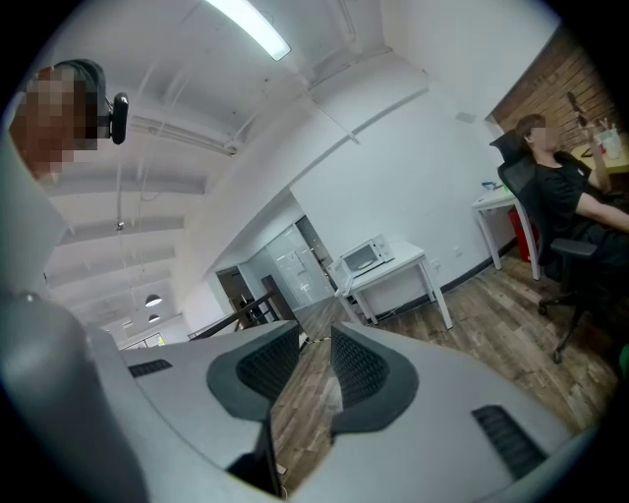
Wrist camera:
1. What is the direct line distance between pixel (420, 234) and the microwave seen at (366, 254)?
roughly 0.71 m
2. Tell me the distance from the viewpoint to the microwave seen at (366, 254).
roughly 1.35 m
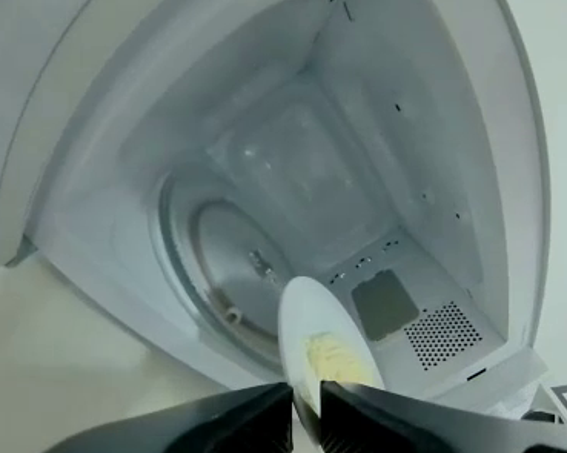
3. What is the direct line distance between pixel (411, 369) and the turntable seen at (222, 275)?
roughly 0.20 m
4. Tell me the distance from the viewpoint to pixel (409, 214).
roughly 0.31 m
